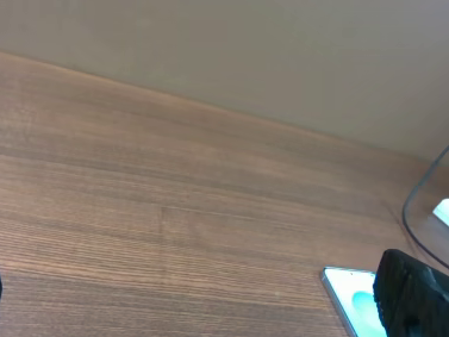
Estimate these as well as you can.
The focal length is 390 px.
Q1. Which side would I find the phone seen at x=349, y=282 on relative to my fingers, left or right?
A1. Right

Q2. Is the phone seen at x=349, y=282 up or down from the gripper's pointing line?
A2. Down

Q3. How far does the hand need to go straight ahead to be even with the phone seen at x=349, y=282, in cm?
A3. 20.1 centimeters

